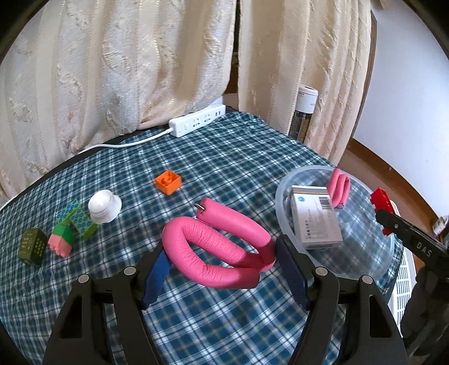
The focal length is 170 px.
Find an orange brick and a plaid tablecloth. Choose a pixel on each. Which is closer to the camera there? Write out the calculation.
Orange brick: at (168, 182), depth ≈ 26.8 cm
Plaid tablecloth: at (224, 322), depth ≈ 14.4 cm
Depths: 14.4 < 26.8
Answer: plaid tablecloth
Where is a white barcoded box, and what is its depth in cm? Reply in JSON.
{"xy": [315, 221], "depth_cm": 20.7}
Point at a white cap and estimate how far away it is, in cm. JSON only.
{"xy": [103, 206], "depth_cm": 22.1}
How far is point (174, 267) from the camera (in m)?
0.189
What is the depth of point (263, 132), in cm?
44.5
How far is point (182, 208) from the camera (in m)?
0.254
